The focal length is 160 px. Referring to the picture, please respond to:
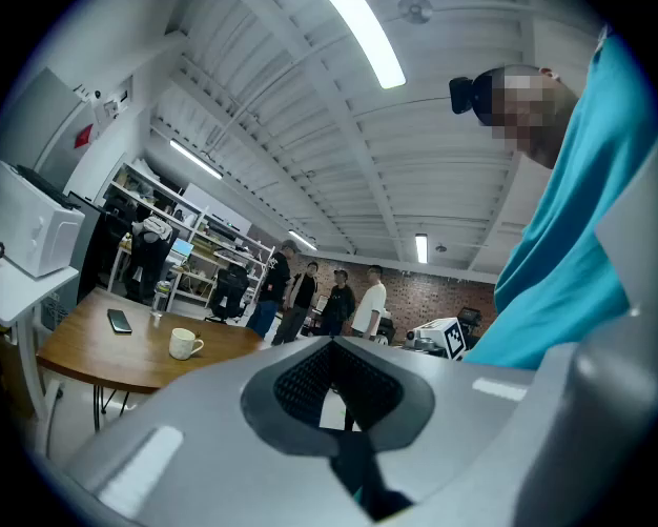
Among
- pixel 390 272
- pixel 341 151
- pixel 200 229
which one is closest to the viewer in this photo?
pixel 341 151

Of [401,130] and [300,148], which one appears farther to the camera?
[300,148]

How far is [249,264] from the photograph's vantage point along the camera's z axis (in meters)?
4.93

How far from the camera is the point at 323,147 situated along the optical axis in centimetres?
263.9

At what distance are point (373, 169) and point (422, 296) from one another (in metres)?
3.95

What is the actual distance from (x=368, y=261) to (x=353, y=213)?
2049 millimetres

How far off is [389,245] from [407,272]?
110.1 cm

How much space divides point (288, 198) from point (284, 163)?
138.2 cm

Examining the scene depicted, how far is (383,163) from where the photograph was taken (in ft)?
8.37

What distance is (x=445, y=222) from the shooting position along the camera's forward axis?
125.54 inches

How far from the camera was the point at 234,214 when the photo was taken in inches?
219.43

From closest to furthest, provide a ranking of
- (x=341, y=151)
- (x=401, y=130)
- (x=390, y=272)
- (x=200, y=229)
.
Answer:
(x=401, y=130), (x=341, y=151), (x=200, y=229), (x=390, y=272)

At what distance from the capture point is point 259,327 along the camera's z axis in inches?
93.82

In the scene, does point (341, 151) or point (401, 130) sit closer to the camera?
point (401, 130)

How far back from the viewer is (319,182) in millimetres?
3570

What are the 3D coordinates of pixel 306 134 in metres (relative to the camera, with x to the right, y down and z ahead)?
(-0.422, -2.393, 2.436)

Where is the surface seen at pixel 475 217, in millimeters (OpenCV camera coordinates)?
(3204, -1017, 2648)

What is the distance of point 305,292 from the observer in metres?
3.60

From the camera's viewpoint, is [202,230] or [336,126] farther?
[202,230]

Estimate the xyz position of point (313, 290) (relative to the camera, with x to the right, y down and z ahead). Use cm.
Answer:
(-36.1, 64.8, 369.6)

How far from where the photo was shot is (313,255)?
6636 millimetres

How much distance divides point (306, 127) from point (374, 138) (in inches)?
47.91

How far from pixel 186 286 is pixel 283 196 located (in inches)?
147.41
